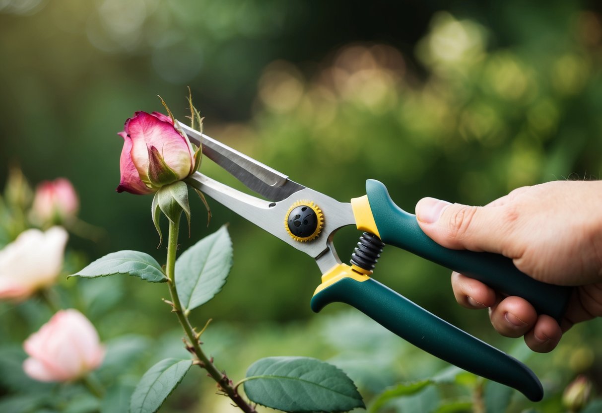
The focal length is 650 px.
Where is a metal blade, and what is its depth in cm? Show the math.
Location: (279, 214)
Edges: (184, 179), (355, 224)
Apparent size = sqrt((355 - 184)^2 + (224 - 179)^2) = 177 px
Actual size ≈ 8.5 cm
Depth = focal length * actual size / apparent size = 650 * 8.5 / 177 = 31.2 cm
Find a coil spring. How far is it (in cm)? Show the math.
Location: (367, 251)
Edges: (361, 267), (374, 235)
Apparent size = sqrt((374 - 361)^2 + (267 - 235)^2) = 35 px
Actual size ≈ 1.6 cm
Depth = focal length * actual size / apparent size = 650 * 1.6 / 35 = 29.7 cm
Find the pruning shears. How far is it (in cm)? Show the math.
Location: (356, 282)
Edges: (178, 125), (542, 390)
Apparent size = sqrt((542 - 178)^2 + (390 - 125)^2) = 450 px
Actual size ≈ 20.6 cm
Depth = focal length * actual size / apparent size = 650 * 20.6 / 450 = 29.8 cm
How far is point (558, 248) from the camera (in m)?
0.278
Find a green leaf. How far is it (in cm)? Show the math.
Location: (124, 266)
Edges: (70, 275), (160, 266)
Apparent size = sqrt((160 - 70)^2 + (275 - 266)^2) = 90 px
Actual size ≈ 3.8 cm
Depth = focal length * actual size / apparent size = 650 * 3.8 / 90 = 27.4 cm
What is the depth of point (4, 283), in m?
0.386
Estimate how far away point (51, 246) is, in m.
0.393
